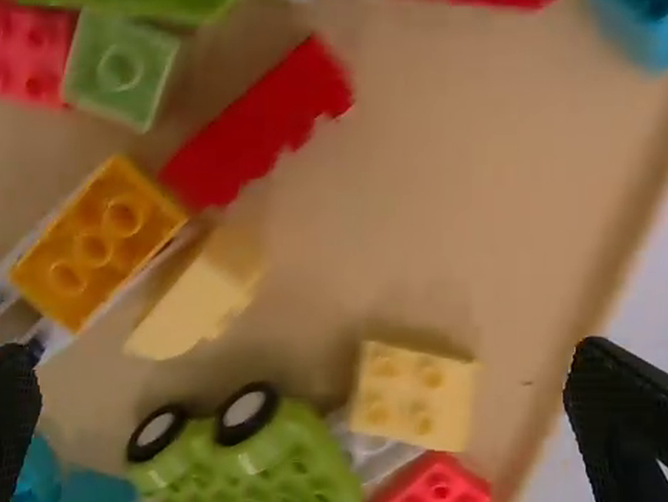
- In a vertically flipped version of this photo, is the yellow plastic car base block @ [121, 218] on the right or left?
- Left.
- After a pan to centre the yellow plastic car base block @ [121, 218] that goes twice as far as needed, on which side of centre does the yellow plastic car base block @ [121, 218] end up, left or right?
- Right.
